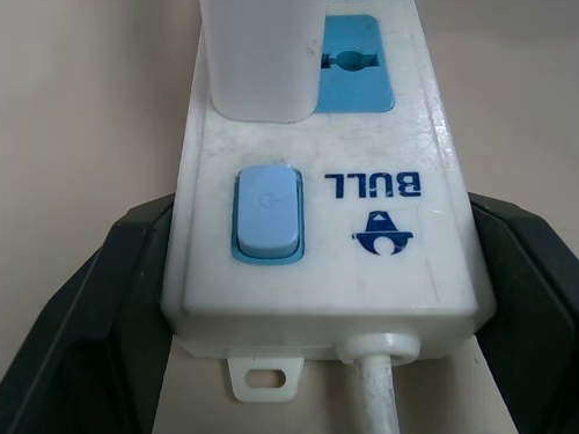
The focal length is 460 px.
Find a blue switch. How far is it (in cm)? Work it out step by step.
Position in the image: (268, 226)
Opposite edges: (236, 211), (298, 211)
Size in pixels = 298 − 236 = 62 px
True size ≈ 1.1 cm
Distance = focal length × true size ÷ size in pixels = 460 × 1.1 ÷ 62 = 8.2 cm
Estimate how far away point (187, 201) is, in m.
0.089
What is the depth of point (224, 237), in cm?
8.4
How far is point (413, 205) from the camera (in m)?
0.086
